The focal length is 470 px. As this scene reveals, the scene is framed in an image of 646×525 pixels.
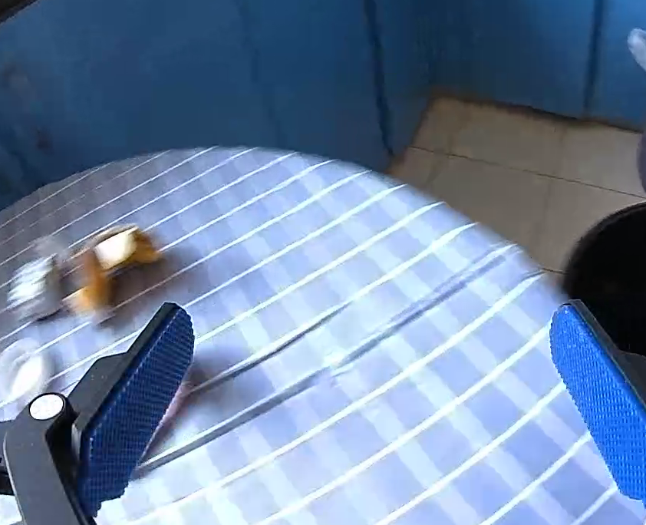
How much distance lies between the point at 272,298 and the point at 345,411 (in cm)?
7.6

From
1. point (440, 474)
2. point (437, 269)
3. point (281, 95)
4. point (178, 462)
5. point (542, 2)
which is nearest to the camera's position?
point (440, 474)

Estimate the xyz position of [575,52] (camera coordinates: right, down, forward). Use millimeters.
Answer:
(656, -532, 1018)

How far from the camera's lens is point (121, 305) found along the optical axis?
27.1 centimetres

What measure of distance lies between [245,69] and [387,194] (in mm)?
457

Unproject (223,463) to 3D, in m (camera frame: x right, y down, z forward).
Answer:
(-0.047, 0.093, 0.201)

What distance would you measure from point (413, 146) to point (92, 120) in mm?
962

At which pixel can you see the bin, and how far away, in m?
[624,260], 0.353 m

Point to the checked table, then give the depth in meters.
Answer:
(342, 460), 0.194 meters

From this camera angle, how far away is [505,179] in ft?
3.664

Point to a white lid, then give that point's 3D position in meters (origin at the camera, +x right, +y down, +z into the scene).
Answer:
(16,368), at (-0.192, 0.073, 0.248)

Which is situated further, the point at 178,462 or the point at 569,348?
the point at 178,462

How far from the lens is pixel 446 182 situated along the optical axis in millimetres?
1151

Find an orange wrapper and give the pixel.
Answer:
(112, 268)

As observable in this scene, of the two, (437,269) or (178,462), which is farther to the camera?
(437,269)

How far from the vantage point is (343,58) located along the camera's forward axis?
859 millimetres

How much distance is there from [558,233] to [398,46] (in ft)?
1.925

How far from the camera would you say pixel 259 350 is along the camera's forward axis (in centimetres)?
23.6

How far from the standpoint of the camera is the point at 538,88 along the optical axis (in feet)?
3.830

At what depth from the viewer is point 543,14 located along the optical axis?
38.81 inches

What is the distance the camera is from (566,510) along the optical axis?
0.156 metres
